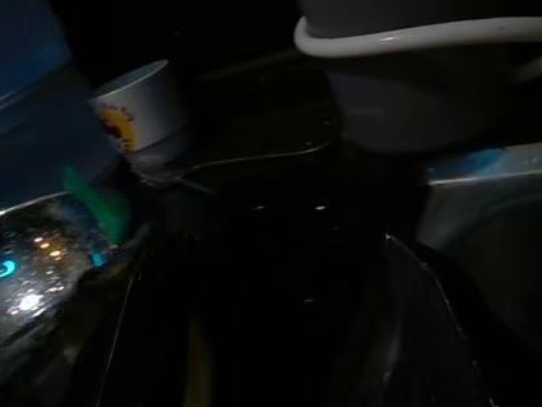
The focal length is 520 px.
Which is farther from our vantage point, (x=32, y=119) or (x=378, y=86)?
(x=32, y=119)

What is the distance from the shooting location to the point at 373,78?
0.30 meters

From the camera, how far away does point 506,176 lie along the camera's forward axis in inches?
10.54

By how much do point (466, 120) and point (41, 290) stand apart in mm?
252

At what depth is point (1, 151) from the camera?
1.371ft

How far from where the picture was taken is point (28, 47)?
1.449 feet

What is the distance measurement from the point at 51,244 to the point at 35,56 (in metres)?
0.26

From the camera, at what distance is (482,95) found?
0.30 metres

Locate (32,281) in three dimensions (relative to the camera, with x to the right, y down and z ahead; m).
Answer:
(-0.117, 0.038, 0.251)

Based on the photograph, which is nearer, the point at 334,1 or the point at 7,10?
the point at 334,1

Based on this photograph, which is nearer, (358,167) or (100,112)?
(358,167)

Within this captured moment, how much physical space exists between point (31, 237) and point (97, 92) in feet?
0.81

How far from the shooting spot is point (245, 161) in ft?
1.29

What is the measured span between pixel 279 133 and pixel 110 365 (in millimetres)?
353

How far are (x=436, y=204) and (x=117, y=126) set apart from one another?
11.42 inches

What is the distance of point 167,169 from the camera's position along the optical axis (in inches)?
17.01

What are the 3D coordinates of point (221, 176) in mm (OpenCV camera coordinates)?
(-38, -21, 387)

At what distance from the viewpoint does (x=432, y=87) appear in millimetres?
296

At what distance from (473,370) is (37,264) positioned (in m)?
0.23

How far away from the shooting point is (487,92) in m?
0.30

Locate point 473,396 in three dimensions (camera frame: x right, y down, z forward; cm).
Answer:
(2.7, 2.6, 7.3)
